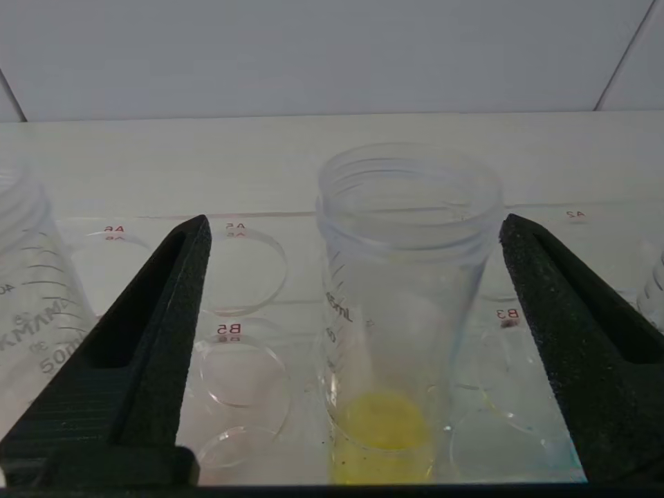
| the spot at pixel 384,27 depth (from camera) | 39.1 cm. |
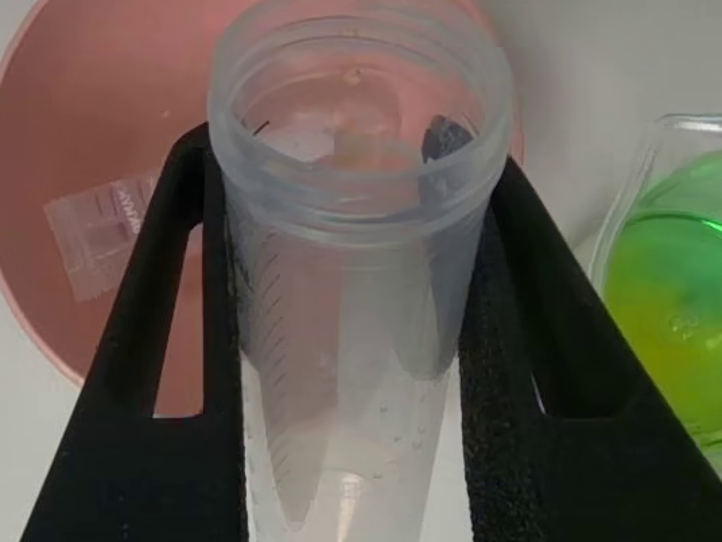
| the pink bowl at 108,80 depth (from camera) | 27.0 cm. |
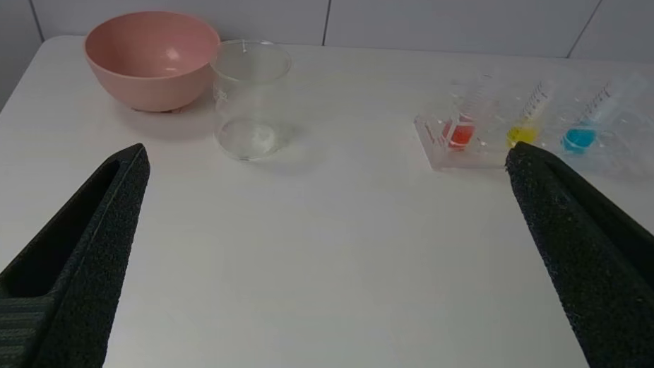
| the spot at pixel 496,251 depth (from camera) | 45.1 cm. |
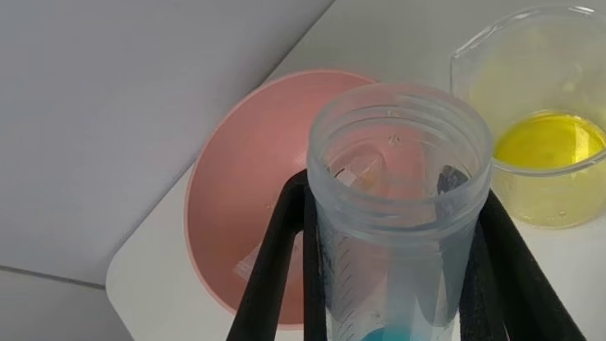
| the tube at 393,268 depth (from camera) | 10.1 cm. |
